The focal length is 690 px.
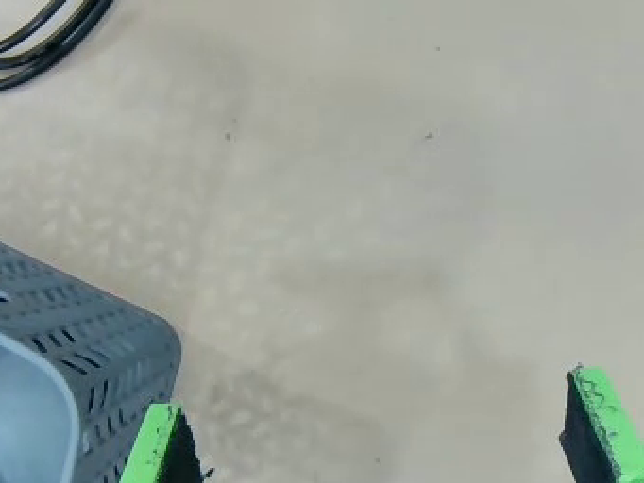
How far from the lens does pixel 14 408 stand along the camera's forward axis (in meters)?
0.38

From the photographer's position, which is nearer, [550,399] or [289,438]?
[550,399]

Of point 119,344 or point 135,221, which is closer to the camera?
point 119,344

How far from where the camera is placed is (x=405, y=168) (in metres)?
0.33

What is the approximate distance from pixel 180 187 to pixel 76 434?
0.15m

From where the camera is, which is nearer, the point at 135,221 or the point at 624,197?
the point at 624,197

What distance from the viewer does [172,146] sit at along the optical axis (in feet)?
1.15

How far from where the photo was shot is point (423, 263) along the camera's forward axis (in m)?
0.33

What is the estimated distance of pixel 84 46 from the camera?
0.35 metres

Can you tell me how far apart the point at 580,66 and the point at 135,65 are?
0.23 metres

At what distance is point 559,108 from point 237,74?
0.16m

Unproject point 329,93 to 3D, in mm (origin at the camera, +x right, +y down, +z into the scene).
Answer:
(3, -73, 334)

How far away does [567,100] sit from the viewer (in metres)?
0.31

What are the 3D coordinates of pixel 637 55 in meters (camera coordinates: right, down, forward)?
(0.156, -0.091, 0.306)

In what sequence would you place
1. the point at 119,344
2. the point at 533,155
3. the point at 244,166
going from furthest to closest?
the point at 244,166 > the point at 533,155 > the point at 119,344

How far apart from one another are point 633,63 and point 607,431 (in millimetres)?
257

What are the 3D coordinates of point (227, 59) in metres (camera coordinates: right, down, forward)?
(-0.050, -0.093, 0.341)

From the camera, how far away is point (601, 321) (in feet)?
1.05

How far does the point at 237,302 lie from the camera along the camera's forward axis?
1.150 ft

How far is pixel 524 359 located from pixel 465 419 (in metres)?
0.04

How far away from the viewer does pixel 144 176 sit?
0.35 metres

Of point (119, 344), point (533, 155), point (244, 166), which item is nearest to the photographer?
point (119, 344)

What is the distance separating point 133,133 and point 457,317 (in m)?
0.19
